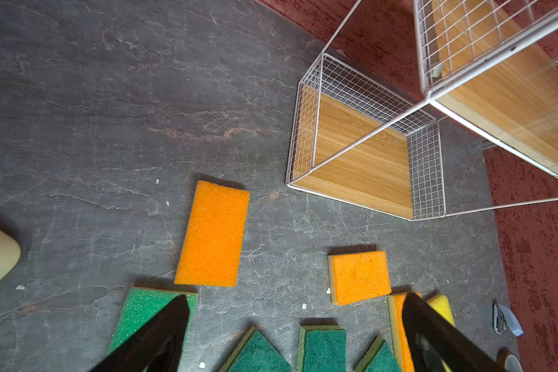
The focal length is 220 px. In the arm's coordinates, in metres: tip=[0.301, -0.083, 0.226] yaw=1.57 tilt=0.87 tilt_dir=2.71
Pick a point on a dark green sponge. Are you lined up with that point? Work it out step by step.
Dark green sponge: pixel (378, 364)
Going straight down, the gripper lands at: (218, 274)
Error right in the image ≈ 0.251 m
Error up in the image ≈ -0.131 m
Image right, in the arm's axes = (cos(yaw), sin(yaw)) = (cos(1.57), sin(1.57)) = (0.001, 1.000)
Image up, in the arm's axes = (-sin(yaw), cos(yaw)) = (-1.000, 0.001)
Move = error right × image right + error up × image up = 0.251 × (0.001, 1.000) + (-0.131) × (-1.000, 0.001) = (0.131, 0.251) m
Goal = tip + move = (0.301, -0.083) + (0.131, 0.251) = (0.432, 0.168) m
Distance to move = √(0.131² + 0.251²) = 0.283 m
Lined up (within 0.02 m)? 0.283 ≥ 0.02, so no
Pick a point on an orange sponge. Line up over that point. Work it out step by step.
Orange sponge: pixel (208, 263)
Going straight down, the gripper lands at: (218, 274)
Error right in the image ≈ -0.012 m
Error up in the image ≈ 0.013 m
Image right, in the arm's axes = (cos(yaw), sin(yaw)) = (cos(1.57), sin(1.57)) = (0.001, 1.000)
Image up, in the arm's axes = (-sin(yaw), cos(yaw)) = (-1.000, 0.001)
Move = error right × image right + error up × image up = -0.012 × (0.001, 1.000) + 0.013 × (-1.000, 0.001) = (-0.013, -0.012) m
Goal = tip + move = (0.301, -0.083) + (-0.013, -0.012) = (0.288, -0.095) m
Distance to move = √((-0.013)² + (-0.012)²) = 0.018 m
Lined up before the move (within 0.02 m)? 0.018 < 0.02, so yes
